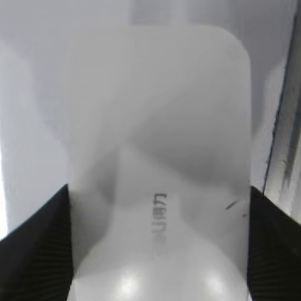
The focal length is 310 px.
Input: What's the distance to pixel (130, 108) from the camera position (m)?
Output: approx. 0.100 m
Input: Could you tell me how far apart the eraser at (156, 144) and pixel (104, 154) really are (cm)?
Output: approx. 1.8 cm
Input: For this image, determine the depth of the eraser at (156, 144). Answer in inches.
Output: approx. 4.0 in
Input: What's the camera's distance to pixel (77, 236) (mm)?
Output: approx. 107 mm
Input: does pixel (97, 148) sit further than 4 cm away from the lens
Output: yep
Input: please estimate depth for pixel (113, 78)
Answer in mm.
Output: approx. 99 mm
